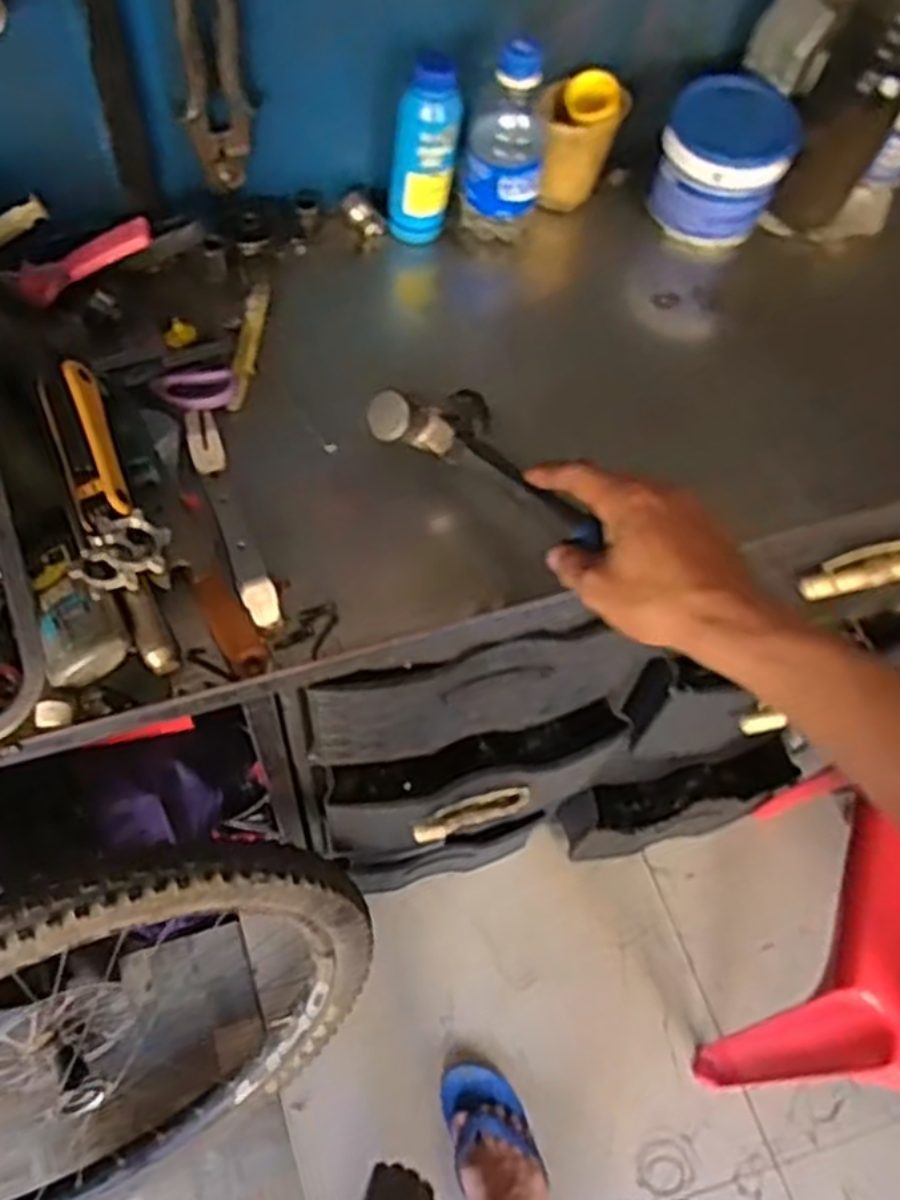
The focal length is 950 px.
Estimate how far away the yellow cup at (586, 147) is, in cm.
81.4
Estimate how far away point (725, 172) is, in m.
0.766
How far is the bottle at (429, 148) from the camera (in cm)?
78.0
